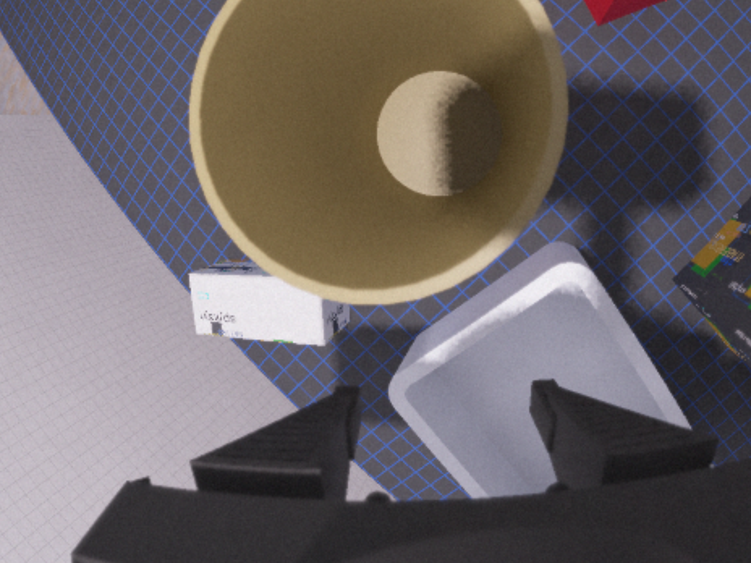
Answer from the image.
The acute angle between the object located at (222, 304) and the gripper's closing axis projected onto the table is 0°.
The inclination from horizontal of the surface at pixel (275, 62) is 83°.
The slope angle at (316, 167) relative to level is 83°.
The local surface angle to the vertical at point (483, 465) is 0°.
